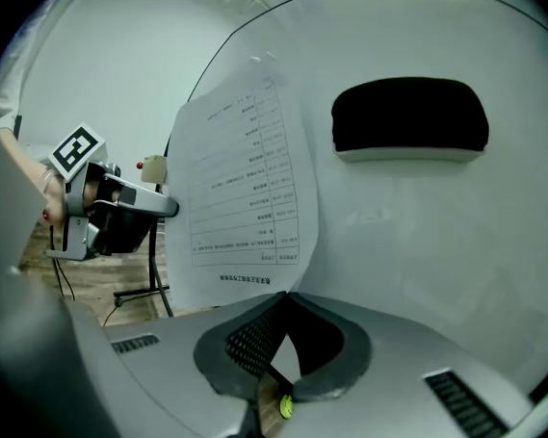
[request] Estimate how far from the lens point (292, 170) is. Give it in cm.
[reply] roughly 13.1 cm
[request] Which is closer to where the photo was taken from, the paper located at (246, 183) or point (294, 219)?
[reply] point (294, 219)
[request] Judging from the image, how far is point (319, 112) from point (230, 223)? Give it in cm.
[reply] roughly 15.0 cm
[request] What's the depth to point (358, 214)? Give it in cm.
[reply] roughly 10.1 cm
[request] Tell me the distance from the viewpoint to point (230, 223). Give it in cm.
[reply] roughly 16.0 cm
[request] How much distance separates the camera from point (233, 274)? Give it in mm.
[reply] roughly 161 mm
